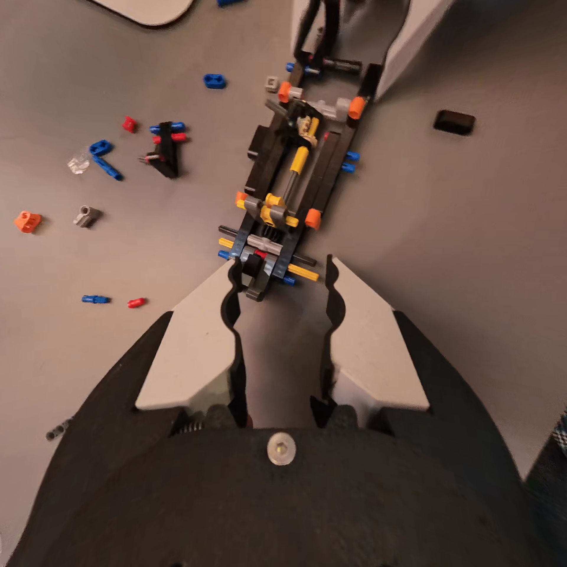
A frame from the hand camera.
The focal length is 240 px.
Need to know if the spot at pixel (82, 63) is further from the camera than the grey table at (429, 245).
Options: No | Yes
Yes
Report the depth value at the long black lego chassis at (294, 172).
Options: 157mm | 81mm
157mm
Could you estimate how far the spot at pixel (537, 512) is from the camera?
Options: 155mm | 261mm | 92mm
155mm
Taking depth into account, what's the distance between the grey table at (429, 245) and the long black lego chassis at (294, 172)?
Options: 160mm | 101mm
101mm
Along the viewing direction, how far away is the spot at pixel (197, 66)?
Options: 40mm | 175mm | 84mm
175mm
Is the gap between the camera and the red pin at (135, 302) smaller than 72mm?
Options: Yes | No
No
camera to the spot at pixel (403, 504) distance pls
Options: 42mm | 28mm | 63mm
42mm
